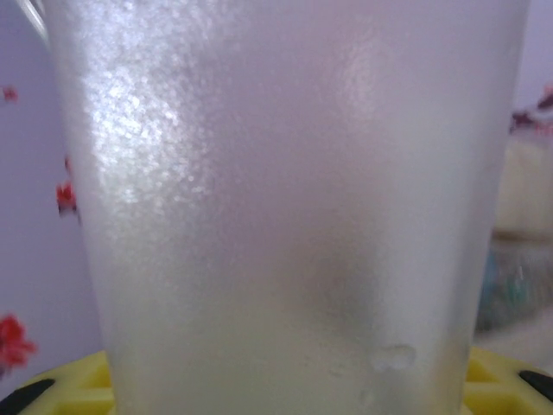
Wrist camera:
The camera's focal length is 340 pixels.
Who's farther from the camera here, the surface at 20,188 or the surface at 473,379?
the surface at 20,188

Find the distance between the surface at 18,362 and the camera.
22.3in

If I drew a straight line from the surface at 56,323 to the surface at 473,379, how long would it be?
28.7in

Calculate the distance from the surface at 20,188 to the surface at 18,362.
11.7in

